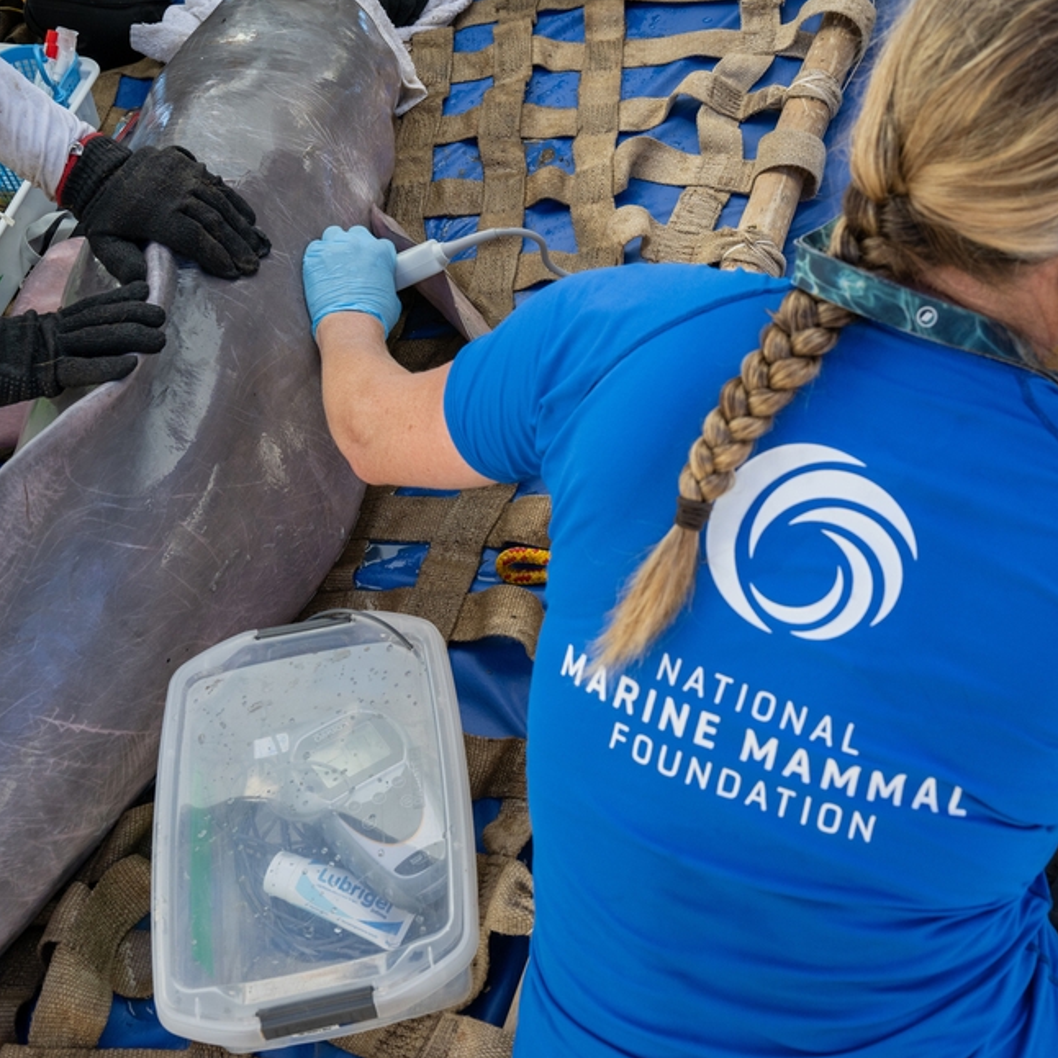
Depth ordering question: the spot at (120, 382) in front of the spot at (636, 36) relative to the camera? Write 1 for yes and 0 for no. 1
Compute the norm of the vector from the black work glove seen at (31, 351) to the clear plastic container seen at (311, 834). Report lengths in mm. 445 millimetres.
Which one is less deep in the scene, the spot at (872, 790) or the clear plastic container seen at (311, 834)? The spot at (872, 790).
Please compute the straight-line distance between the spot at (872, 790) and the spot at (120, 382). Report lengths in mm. 718 millimetres.
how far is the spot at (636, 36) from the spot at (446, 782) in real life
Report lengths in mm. 987 millimetres.
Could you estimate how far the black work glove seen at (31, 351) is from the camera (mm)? 1179 millimetres.
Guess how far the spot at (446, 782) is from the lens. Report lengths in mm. 1141 millimetres.
